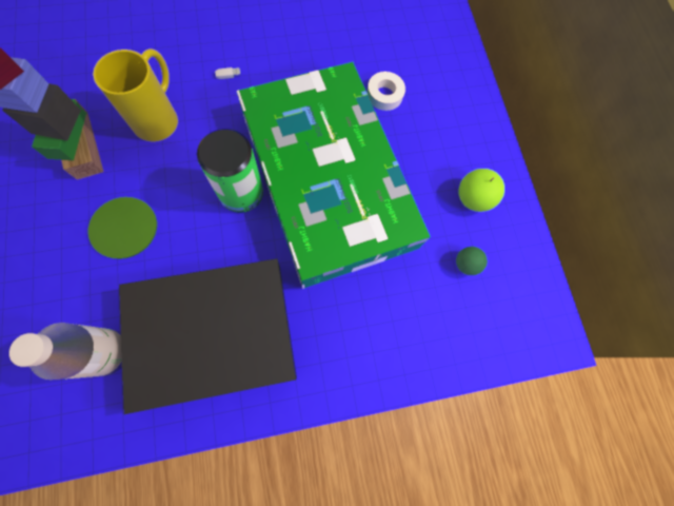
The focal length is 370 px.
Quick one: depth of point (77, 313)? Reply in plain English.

It's roughly 503 mm from the lens.

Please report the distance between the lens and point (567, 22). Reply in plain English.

621 mm or so.

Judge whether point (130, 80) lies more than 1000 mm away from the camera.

Nope.

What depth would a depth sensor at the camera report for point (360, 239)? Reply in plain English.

Approximately 497 mm.

